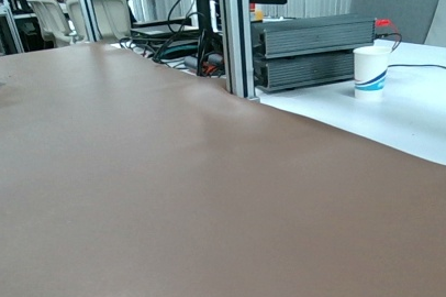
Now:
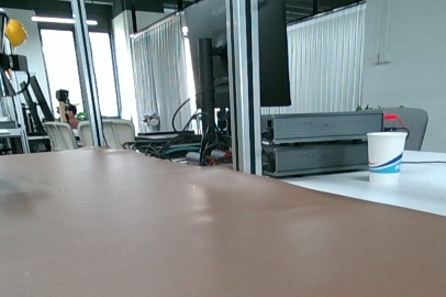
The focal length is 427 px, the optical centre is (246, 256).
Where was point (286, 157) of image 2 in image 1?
[278, 72]
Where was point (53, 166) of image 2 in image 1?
[53, 76]
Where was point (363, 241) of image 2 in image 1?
[325, 183]
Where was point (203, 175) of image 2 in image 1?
[200, 94]
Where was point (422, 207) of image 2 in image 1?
[391, 135]
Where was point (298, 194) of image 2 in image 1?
[285, 123]
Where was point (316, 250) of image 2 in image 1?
[287, 193]
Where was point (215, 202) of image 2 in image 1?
[210, 134]
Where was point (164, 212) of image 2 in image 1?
[166, 147]
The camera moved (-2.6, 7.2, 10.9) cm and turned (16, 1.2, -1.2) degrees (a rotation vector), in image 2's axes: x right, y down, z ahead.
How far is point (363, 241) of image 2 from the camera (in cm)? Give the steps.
Same point in image 1: (325, 183)
Lens distortion: small
Without the rotation = (325, 183) rotated by (-16, -1.2, 1.2) degrees = (315, 305)
Parallax in y = 305 - 241 = 64 px
Pixels from centre = 305 - 256 = 49 px
Depth = (focal length × move down - pixels from centre × move ahead) / parallax = (427 × 7.2 - 49 × 10.9) / 64 = (3074.4 - 534.1) / 64 = 2540.3 / 64 = 39.7 cm
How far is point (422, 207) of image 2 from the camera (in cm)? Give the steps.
Same point in image 1: (391, 135)
Lens distortion: small
Without the rotation = (391, 135) rotated by (-16, -1.2, 1.2) degrees = (377, 261)
Parallax in y = 261 - 207 = 54 px
Pixels from centre = 261 - 256 = 5 px
Depth = (focal length × move down - pixels from centre × move ahead) / parallax = (427 × 7.2 - 5 × 10.9) / 54 = (3074.4 - 54.5) / 54 = 3019.9 / 54 = 55.9 cm
